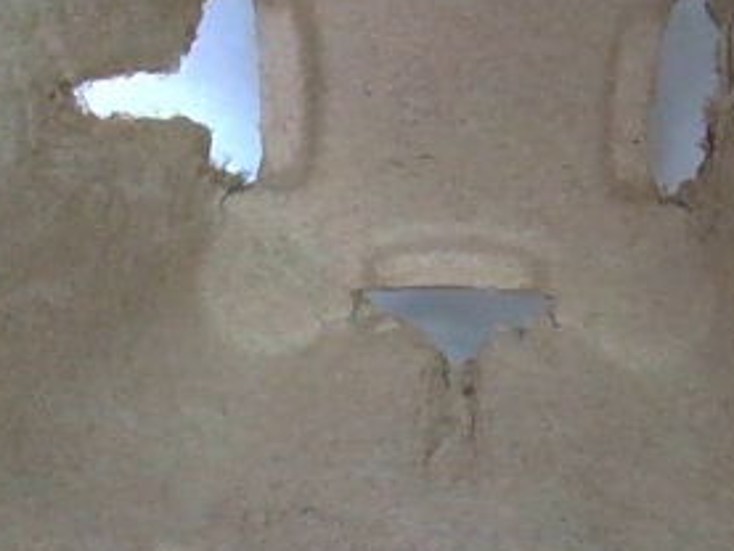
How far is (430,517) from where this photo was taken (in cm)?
8.8

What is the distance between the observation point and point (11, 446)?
0.088 metres

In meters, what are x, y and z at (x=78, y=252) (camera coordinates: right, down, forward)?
(-0.025, -0.002, 0.092)

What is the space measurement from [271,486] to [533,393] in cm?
2.6

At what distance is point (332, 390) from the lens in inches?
3.89

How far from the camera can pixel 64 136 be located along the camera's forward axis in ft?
0.295

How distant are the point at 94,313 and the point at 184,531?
2.1cm

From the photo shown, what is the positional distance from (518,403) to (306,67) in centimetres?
4.0

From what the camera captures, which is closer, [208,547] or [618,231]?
[208,547]

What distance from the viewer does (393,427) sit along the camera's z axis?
3.75 inches

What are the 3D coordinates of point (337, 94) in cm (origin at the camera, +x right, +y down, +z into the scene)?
(-0.3, -1.8, 10.8)

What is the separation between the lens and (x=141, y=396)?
9.5cm

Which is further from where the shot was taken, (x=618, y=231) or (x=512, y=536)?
(x=618, y=231)

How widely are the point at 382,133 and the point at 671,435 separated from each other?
43 mm

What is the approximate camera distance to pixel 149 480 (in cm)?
9.2

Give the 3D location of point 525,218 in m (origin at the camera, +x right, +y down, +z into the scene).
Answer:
(0.017, -0.006, 0.113)

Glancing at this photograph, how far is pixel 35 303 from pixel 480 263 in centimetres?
4.7

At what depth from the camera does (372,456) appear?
0.093m

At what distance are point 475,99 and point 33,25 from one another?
0.045m

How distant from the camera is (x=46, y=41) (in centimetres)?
8.8
